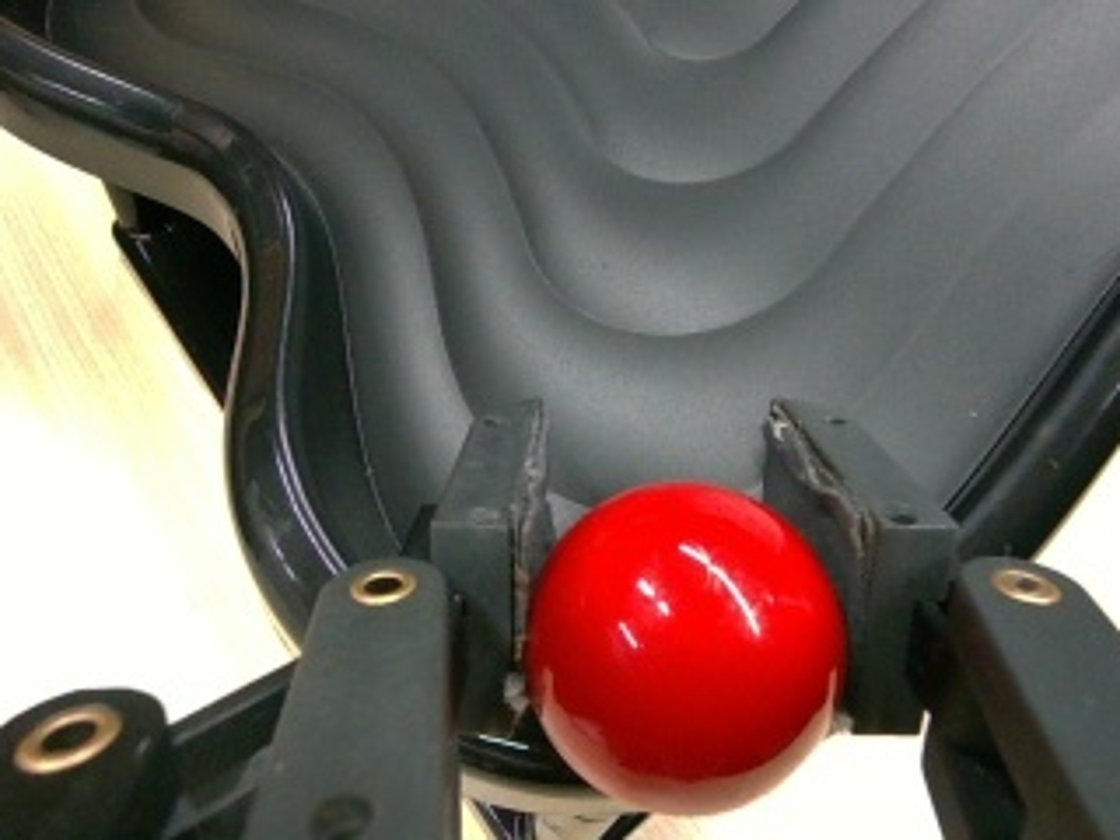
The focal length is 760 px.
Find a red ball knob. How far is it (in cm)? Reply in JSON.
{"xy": [684, 645], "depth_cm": 7.2}
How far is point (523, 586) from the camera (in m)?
0.080
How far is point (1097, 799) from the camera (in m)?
0.048
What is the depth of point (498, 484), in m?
0.085
